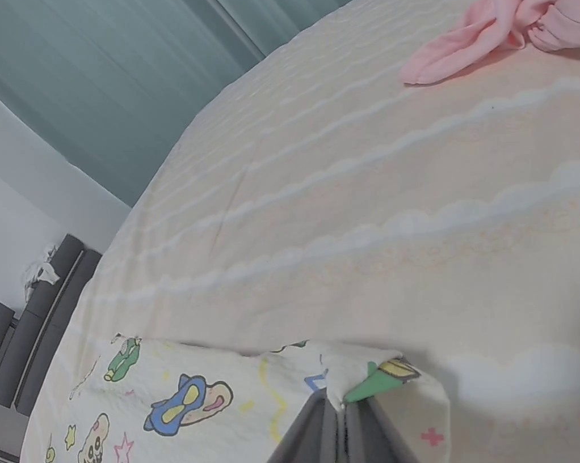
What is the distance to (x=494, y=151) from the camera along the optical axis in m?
0.132

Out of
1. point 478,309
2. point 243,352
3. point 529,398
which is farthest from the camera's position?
point 243,352

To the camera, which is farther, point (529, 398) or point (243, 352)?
point (243, 352)

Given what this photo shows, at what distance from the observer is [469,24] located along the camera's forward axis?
0.191 m

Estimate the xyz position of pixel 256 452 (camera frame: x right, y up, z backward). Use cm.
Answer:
(-1.4, -7.5, -8.6)

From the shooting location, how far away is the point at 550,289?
0.080m

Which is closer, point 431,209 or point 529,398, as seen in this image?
point 529,398

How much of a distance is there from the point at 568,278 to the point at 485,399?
0.054 metres

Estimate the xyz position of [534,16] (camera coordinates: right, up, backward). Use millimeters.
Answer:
(171, 161, -138)

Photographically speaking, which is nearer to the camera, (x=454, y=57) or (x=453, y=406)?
(x=453, y=406)

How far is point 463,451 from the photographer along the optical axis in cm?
7.1

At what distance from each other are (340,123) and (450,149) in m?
0.141

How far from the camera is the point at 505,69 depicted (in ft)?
0.525

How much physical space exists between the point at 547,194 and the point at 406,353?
9.5 cm

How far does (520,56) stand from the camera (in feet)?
0.515

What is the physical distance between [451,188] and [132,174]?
7.220 feet

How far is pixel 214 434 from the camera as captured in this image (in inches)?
4.05

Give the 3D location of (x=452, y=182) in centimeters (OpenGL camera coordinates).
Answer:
(8.6, 2.7, -14.1)

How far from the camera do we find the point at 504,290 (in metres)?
0.093

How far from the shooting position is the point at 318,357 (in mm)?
102

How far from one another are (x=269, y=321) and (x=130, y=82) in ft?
5.723

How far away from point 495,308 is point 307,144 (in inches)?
9.42

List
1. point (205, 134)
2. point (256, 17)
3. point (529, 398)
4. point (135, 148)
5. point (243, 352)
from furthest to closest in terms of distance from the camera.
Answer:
1. point (135, 148)
2. point (256, 17)
3. point (205, 134)
4. point (243, 352)
5. point (529, 398)
